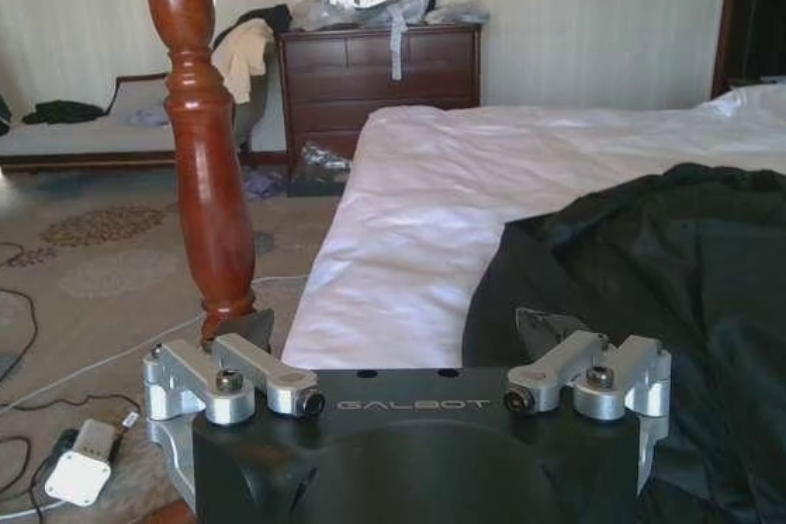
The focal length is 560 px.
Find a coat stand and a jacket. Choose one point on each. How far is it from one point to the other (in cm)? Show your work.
Coat stand: pixel (194, 101), depth ≈ 71.1 cm
Jacket: pixel (674, 285), depth ≈ 45.7 cm
Difference in the image plane ≈ 51.4 cm
Depth difference = 71.1 - 45.7 = 25.4 cm
Distance = √(difference in the image plane² + depth difference²) = √(51.4² + 25.4²) = 57.3 cm
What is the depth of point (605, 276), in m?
0.52
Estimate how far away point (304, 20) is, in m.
3.23
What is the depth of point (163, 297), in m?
2.00
